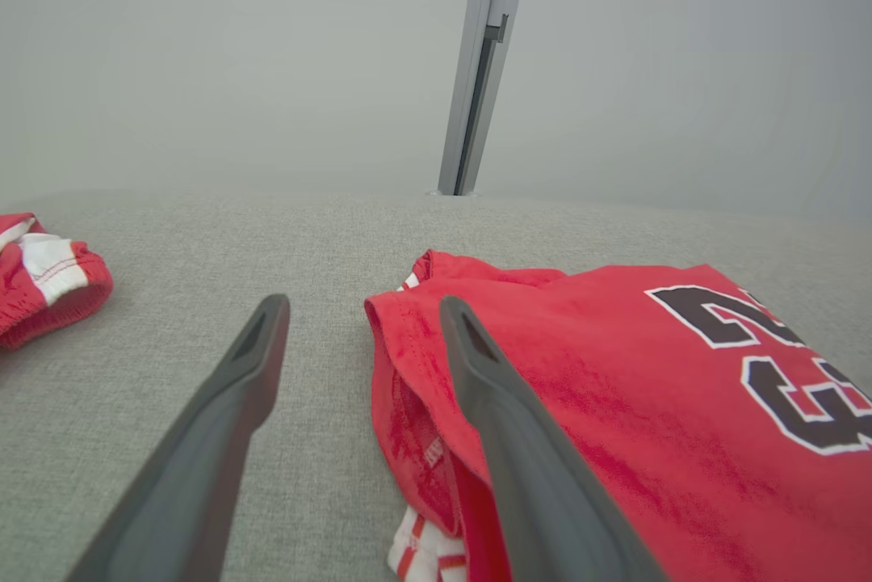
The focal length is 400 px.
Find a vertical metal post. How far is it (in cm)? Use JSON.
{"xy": [480, 49], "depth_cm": 55.7}
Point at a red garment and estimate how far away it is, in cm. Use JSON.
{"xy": [735, 441], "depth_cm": 13.3}
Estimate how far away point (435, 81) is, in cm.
57.6
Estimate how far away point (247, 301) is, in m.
0.238
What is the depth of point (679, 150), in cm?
63.1
